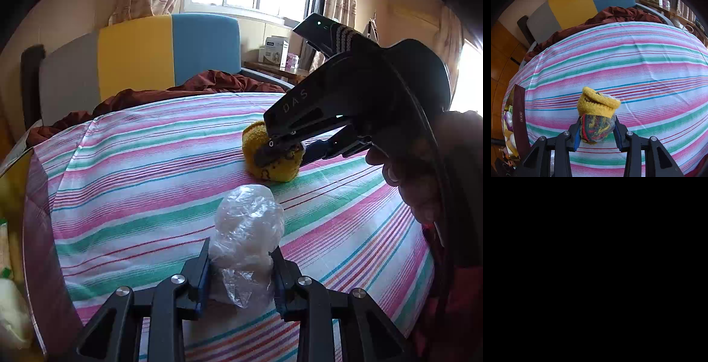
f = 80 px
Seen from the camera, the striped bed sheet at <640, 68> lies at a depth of 5.6 inches.
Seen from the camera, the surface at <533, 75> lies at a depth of 9.8 inches.
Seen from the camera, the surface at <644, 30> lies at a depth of 6.8 inches.
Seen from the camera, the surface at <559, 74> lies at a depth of 7.7 inches.
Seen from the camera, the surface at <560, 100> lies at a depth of 6.5 inches.
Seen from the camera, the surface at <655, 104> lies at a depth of 4.4 inches.
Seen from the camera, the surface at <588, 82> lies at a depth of 6.4 inches.
